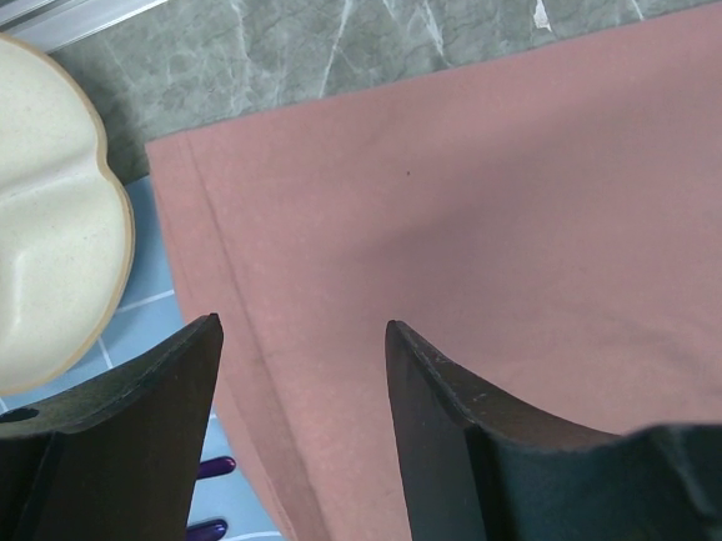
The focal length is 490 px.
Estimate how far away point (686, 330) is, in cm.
27.7
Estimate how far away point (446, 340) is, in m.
0.292
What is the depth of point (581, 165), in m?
0.276
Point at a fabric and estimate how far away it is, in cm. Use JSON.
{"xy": [520, 206], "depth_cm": 28.1}
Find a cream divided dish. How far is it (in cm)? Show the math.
Position in the image: (29, 219)
Opposite edges: (28, 46), (28, 387)
Apparent size = 387 - 46 = 341 px
Real size ~ 19.2 cm
Distance = focal length * real size / apparent size = 490 * 19.2 / 341 = 27.6 cm
